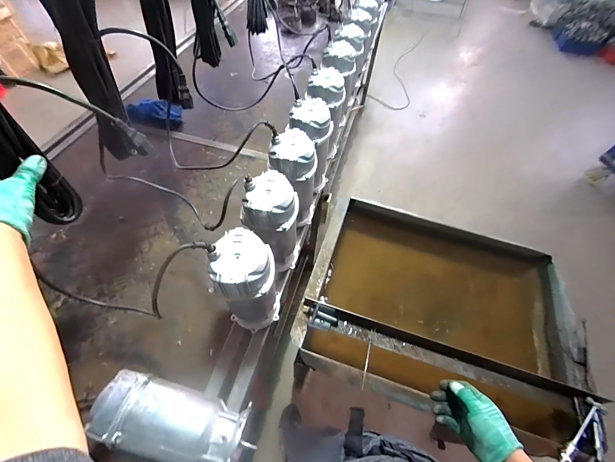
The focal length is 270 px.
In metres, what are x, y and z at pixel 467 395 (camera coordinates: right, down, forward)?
(0.294, 0.301, 0.503)

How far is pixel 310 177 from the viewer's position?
2.506 feet

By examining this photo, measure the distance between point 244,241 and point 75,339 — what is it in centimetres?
56.0

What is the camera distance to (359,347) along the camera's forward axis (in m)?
0.89

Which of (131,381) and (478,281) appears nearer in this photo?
(131,381)

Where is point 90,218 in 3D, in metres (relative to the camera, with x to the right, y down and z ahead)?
(-0.726, -0.040, 0.920)

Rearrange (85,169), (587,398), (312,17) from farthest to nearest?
(312,17), (85,169), (587,398)

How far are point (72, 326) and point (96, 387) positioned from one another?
0.18 m

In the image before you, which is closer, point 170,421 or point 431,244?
point 170,421

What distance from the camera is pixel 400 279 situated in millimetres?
1030

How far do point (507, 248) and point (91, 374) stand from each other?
1280 millimetres

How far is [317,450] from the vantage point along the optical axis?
1203 millimetres

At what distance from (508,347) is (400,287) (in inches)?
15.17

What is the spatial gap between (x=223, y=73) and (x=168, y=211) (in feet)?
3.40

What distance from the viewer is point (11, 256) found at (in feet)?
1.04

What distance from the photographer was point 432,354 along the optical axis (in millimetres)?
722

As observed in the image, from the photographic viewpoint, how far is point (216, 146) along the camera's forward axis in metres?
1.16

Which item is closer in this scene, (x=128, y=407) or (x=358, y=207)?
(x=128, y=407)

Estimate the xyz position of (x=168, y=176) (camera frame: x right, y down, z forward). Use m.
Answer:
(-0.575, -0.227, 1.137)

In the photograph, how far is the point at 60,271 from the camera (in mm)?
804

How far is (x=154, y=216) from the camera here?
940mm

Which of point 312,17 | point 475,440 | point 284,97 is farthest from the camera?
point 312,17

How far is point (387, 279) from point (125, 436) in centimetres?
84.8
